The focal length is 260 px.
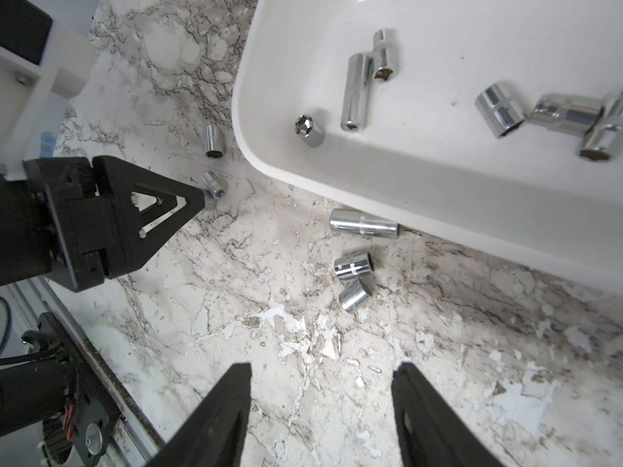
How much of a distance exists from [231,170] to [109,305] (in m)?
0.232

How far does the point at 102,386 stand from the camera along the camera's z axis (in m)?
0.311

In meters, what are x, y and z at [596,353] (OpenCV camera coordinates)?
(0.147, 0.058, 0.134)

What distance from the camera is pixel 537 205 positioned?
0.478 feet

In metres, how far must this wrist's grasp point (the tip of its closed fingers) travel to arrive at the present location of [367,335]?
0.099

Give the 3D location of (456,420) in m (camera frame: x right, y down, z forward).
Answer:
(0.037, 0.045, 0.067)

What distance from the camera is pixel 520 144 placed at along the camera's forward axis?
0.151m

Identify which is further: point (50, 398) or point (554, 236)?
point (50, 398)

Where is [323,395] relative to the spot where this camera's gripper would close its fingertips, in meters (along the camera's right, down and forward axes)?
(0.008, 0.062, 0.100)

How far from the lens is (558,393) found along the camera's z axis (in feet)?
0.456

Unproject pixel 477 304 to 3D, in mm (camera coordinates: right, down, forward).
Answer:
(101, 40, 158)

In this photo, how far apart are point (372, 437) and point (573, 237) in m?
0.166

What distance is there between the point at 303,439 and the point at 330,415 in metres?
0.031

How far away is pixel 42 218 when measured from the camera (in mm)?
136

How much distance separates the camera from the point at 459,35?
0.169 m

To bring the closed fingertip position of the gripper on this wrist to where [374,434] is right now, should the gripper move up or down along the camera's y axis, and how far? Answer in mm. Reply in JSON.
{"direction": "down", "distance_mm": 77}

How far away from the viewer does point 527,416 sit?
144mm

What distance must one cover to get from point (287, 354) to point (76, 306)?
12.96 inches

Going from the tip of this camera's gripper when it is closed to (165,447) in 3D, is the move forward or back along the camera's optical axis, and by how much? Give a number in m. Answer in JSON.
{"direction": "back", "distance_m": 0.035}

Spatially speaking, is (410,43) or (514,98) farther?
(410,43)

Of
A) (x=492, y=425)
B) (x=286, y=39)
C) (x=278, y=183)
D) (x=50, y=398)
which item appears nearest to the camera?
(x=492, y=425)

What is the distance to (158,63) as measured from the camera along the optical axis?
0.317m

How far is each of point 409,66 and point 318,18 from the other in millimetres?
80

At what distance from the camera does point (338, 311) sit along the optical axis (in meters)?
0.196

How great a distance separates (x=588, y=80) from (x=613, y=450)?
0.178 metres

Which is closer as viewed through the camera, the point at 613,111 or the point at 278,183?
the point at 613,111

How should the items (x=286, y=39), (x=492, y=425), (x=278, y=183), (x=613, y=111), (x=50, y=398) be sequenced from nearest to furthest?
(x=613, y=111)
(x=492, y=425)
(x=286, y=39)
(x=278, y=183)
(x=50, y=398)
